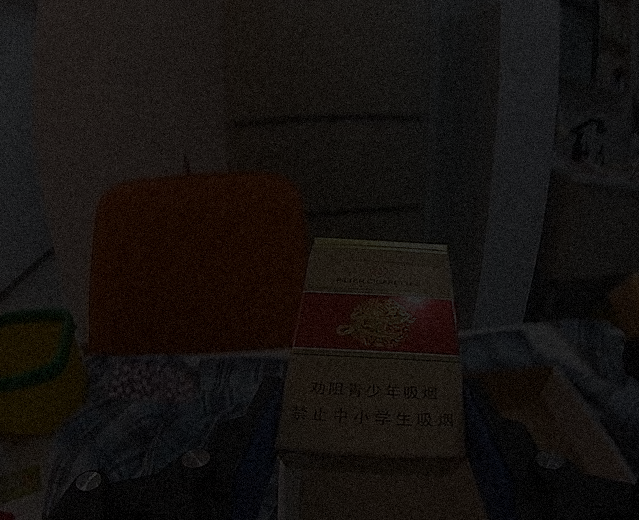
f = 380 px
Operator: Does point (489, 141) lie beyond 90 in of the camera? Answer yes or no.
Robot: no
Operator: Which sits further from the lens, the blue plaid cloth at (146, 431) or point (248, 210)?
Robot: Point (248, 210) is further.
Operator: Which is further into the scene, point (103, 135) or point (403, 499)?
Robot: That would be point (103, 135).
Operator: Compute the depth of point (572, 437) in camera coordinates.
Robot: 9.6 in.
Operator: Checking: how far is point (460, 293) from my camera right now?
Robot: About 53.7 in from the camera.
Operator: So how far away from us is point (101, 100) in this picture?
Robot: Point (101, 100) sits about 48.3 in away.
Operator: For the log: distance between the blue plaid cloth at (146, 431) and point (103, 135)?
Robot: Around 54.9 in, point to point.
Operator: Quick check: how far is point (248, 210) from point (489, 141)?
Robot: My estimate is 35.6 in.
